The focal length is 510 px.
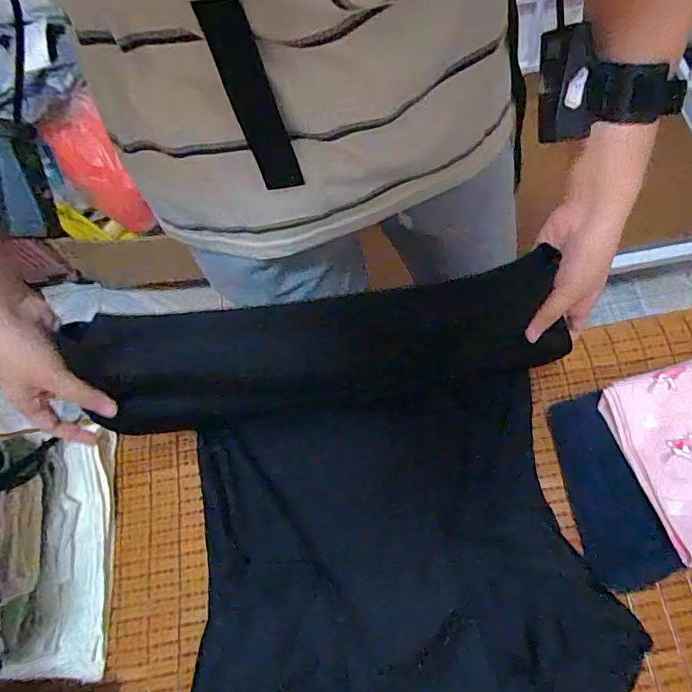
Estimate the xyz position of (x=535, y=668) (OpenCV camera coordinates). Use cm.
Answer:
(17.9, 30.5, 43.8)

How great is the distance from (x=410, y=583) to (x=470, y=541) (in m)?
0.075

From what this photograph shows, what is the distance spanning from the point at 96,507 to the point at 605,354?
59.3cm

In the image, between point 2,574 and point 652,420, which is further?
point 2,574

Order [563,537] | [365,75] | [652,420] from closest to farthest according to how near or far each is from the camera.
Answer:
[365,75] → [652,420] → [563,537]

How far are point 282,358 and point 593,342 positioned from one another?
0.360 m

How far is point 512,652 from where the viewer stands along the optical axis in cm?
45.0

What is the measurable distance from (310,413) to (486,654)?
30.2 cm

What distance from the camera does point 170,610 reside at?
53.4 centimetres

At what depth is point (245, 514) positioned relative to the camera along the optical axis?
0.552 m

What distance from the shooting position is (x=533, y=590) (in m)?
0.465

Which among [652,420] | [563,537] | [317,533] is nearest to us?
[652,420]

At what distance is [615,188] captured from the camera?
1.223 feet

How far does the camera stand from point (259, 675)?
1.586 feet

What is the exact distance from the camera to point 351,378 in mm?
572

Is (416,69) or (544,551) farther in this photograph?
(544,551)

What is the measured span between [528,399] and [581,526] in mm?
143

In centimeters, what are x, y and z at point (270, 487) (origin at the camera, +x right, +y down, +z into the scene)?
(-7.7, 15.4, 55.6)

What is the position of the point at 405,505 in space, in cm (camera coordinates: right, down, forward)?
(6.7, 17.3, 53.4)

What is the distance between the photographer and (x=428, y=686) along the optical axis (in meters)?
0.460

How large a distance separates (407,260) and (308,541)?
31.7 centimetres

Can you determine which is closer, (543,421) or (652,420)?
(652,420)

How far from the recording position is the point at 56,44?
3.371 feet
